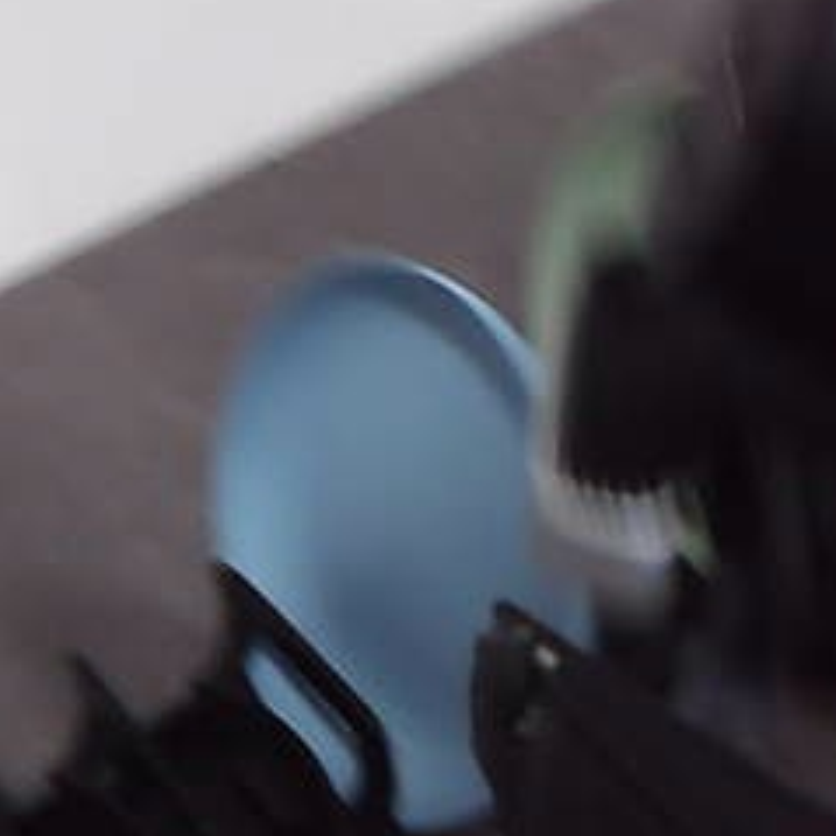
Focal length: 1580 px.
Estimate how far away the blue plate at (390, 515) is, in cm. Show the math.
Actual size ≈ 20.2 cm
Opposite edges: (328, 264), (461, 826)
Size in pixels = √((461 - 328)² + (826 - 264)²) = 578 px
Distance from the camera = focal length · actual size / size in pixels = 1580 · 20.2 / 578 = 55.2 cm
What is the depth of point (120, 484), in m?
0.77
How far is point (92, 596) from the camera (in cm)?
71.8
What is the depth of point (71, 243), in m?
0.95
